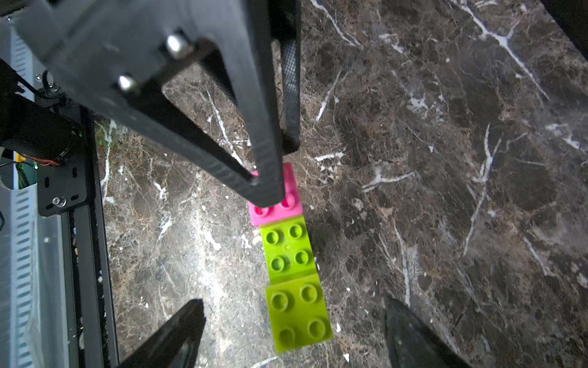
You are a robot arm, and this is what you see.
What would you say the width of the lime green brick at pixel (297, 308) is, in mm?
about 31 millimeters
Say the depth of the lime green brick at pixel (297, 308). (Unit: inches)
about 4.3 inches
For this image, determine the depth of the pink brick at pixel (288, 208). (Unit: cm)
about 11.9 centimeters
